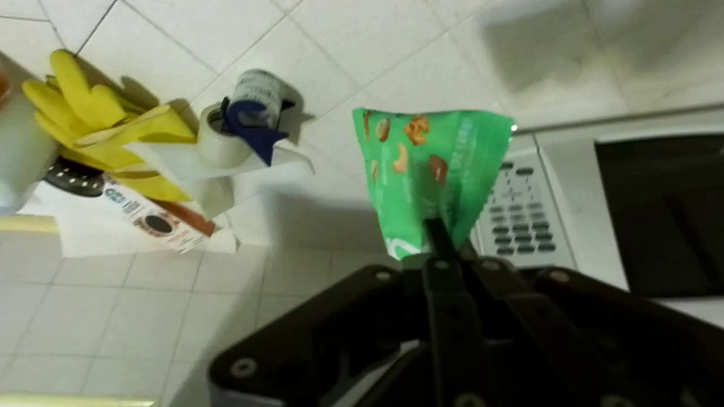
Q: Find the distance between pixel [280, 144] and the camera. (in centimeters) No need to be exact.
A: 53 cm.
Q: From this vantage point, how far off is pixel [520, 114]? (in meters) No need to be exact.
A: 0.48 m.
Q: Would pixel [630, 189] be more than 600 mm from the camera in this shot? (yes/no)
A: No.
